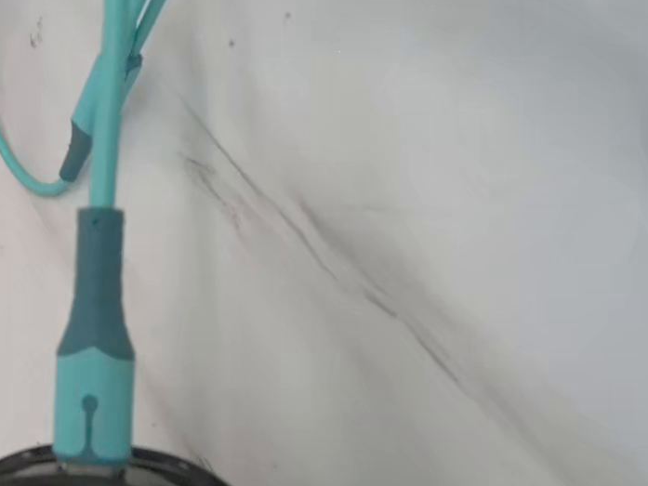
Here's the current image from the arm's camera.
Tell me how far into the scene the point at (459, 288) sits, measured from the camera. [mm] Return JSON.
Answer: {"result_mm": 142}
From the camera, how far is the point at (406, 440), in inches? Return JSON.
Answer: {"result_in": 5.5}
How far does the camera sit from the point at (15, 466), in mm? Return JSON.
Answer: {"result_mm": 68}
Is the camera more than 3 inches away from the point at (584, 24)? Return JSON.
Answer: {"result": true}
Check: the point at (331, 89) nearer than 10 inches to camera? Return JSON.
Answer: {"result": true}
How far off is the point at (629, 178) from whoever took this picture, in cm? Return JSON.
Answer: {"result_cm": 13.6}
